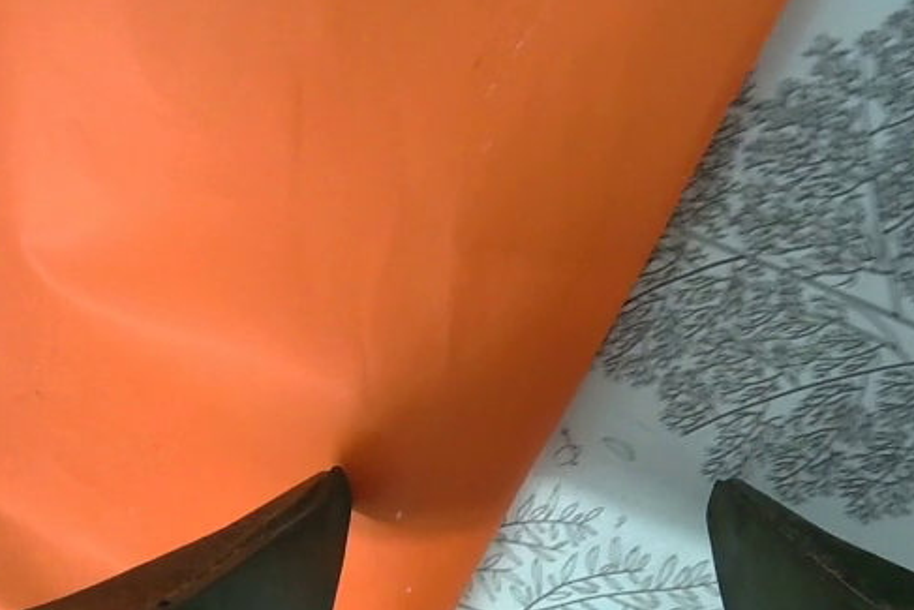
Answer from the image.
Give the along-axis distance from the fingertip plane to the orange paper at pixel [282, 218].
roughly 4.5 cm
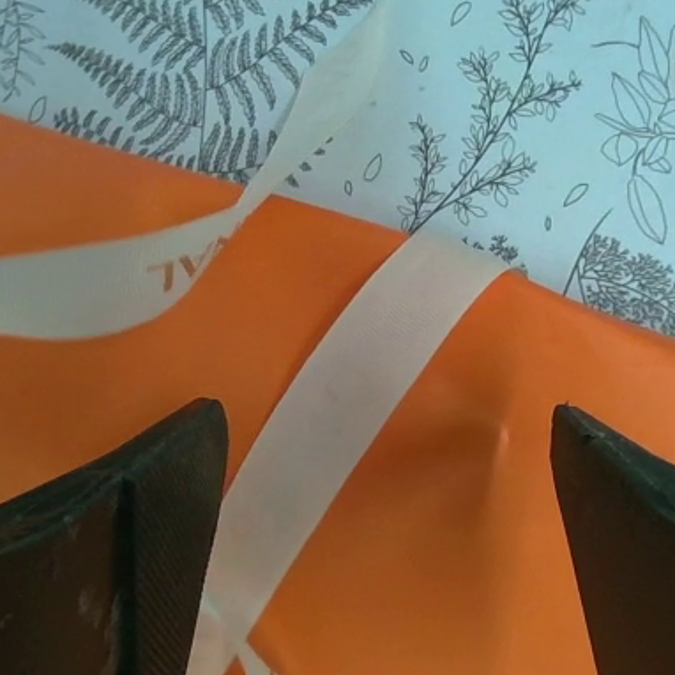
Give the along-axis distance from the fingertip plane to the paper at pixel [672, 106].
roughly 9.3 cm
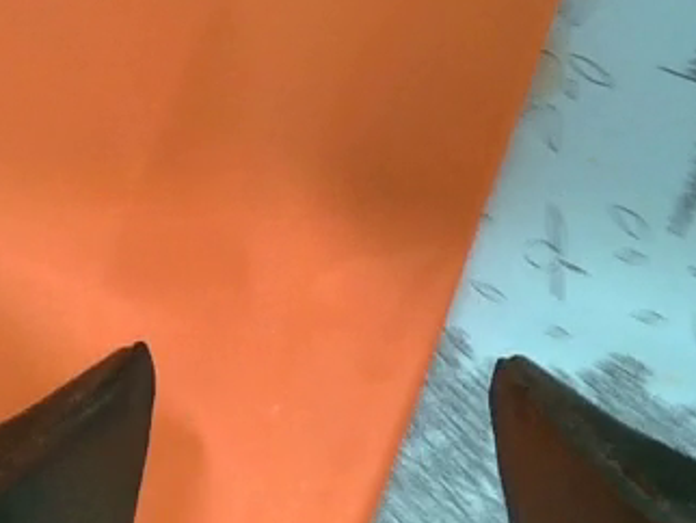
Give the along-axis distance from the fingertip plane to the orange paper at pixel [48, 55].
roughly 7.9 cm
